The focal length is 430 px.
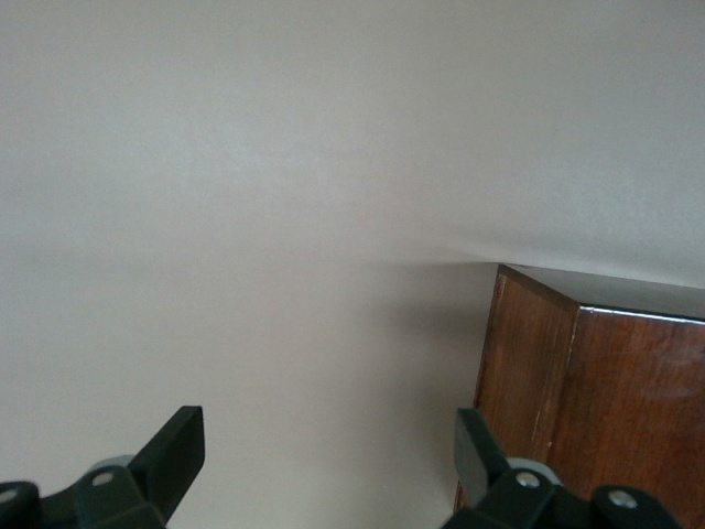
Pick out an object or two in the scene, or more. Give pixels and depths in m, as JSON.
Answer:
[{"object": "box", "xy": [595, 387], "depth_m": 0.322}]

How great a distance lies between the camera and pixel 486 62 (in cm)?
48.7

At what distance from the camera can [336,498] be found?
58.2 cm

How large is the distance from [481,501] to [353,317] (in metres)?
0.441

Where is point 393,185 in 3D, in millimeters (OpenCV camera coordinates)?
(45, -100, 514)

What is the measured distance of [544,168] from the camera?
1.647 ft

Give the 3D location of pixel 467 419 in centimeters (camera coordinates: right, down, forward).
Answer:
(3.6, 4.9, 13.9)

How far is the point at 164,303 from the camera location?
0.550 metres

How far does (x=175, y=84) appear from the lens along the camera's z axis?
0.507 m

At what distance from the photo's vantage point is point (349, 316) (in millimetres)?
542

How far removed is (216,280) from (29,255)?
24.8cm

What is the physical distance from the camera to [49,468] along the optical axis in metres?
0.594

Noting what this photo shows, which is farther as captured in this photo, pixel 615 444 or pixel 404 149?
pixel 404 149

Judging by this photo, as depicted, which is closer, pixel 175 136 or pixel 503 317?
pixel 503 317

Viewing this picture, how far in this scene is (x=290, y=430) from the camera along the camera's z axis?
0.570 metres

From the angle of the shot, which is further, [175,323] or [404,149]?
[175,323]

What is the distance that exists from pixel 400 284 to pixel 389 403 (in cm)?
15.9

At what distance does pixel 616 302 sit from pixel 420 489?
382 millimetres
